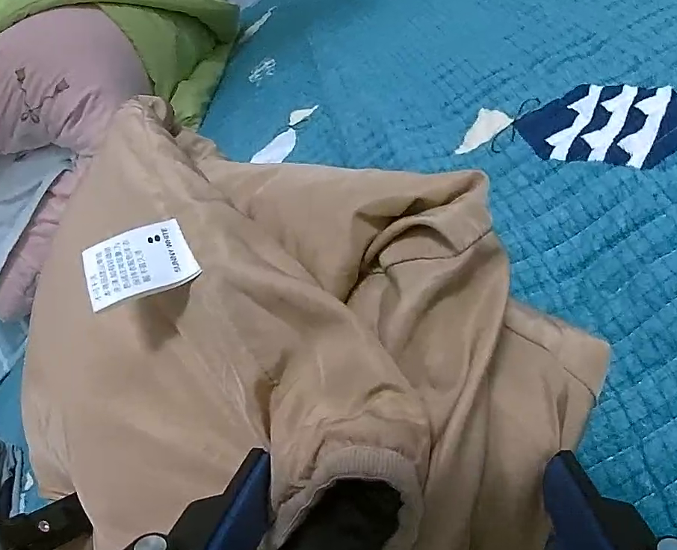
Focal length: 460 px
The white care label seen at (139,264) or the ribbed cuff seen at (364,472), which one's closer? the ribbed cuff
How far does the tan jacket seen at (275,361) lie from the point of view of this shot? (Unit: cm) 13.4 centimeters
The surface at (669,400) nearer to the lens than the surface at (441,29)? yes
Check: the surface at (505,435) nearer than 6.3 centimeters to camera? no
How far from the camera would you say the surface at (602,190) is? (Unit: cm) 18.4 centimeters
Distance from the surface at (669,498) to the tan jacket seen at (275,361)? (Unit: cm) 13.4 centimeters
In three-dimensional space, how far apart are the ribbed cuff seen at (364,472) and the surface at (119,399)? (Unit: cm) 10.3 centimeters
